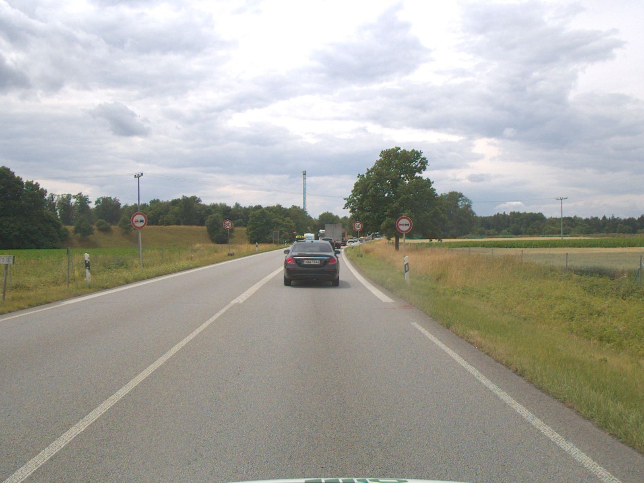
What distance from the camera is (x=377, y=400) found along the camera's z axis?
20.3 ft

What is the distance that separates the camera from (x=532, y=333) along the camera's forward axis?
34.4ft

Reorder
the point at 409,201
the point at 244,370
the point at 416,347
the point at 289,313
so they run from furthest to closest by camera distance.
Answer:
1. the point at 409,201
2. the point at 289,313
3. the point at 416,347
4. the point at 244,370

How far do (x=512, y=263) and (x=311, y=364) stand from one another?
2308 centimetres

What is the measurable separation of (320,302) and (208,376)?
832cm

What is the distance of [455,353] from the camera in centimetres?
868

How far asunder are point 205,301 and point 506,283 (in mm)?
11858

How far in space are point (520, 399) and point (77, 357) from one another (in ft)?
17.8

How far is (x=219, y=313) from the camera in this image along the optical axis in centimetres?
1319

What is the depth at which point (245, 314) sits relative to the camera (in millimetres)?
12793

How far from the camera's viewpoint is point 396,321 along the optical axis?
11985 millimetres

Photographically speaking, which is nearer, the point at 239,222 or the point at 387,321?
the point at 387,321

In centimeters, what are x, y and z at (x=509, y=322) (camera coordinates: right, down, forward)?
(353, 145, 1225)

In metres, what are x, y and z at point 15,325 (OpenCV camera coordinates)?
(-5.25, 1.38, 11.13)

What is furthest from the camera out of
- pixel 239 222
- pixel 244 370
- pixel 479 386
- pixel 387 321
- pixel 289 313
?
pixel 239 222

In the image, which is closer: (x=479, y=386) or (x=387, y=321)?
(x=479, y=386)

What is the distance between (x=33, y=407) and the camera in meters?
5.76

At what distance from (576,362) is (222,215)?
46778 mm

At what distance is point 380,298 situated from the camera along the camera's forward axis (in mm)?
16624

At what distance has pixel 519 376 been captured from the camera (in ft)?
23.9

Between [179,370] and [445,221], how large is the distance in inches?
2736

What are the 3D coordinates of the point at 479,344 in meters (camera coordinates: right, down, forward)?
(2.27, 1.41, 9.35)
